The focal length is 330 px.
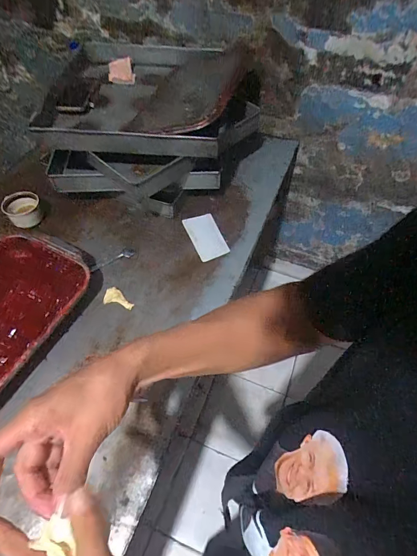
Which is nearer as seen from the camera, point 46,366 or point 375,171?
point 46,366

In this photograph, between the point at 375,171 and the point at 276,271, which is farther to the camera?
the point at 276,271

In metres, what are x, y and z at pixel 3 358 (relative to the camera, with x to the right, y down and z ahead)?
(-0.402, 0.158, 0.643)

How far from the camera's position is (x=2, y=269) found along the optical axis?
74.0cm

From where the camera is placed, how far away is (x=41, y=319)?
0.684 metres

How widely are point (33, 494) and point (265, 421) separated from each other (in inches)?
44.79

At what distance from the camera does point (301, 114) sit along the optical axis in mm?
1060

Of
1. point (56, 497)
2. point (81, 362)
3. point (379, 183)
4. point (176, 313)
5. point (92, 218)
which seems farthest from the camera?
point (379, 183)

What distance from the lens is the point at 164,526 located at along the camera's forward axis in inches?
43.70

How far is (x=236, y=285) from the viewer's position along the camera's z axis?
79.4 cm

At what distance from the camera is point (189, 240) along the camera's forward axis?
2.880 feet

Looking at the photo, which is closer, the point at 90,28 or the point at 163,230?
the point at 163,230

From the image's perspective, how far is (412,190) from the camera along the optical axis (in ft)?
3.703

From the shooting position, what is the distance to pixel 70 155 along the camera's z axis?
835mm

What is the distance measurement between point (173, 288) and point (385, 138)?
79.5cm

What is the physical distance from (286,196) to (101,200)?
2.459ft

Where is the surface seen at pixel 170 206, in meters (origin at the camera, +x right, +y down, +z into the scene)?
(-0.104, -0.195, 0.898)

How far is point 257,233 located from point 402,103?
57.0cm

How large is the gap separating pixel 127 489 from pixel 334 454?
44.0cm

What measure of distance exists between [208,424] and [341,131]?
1125 mm

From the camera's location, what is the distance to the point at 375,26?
0.790 metres

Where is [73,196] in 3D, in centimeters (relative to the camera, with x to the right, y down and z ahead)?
(-37.2, -22.6, 90.7)

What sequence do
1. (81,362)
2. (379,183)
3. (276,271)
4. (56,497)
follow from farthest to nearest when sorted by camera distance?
(276,271) > (379,183) > (81,362) > (56,497)
